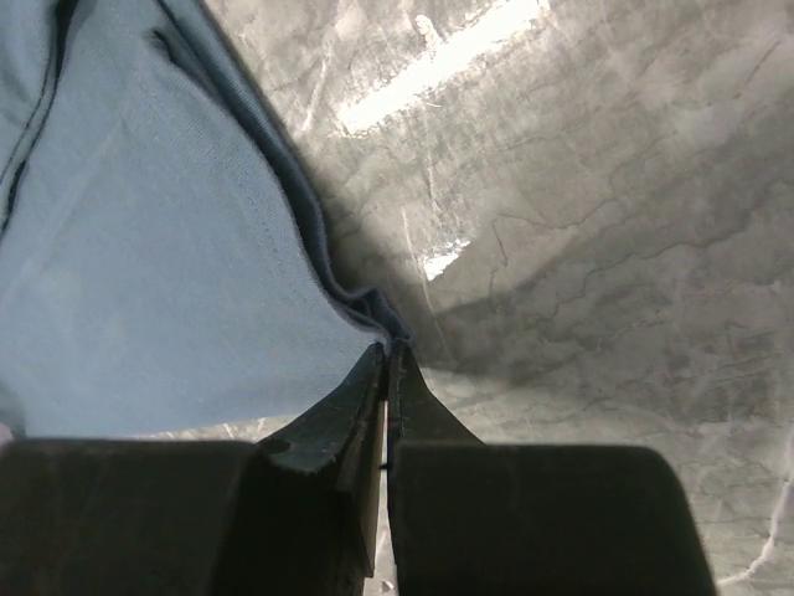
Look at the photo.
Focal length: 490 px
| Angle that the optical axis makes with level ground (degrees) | 43 |
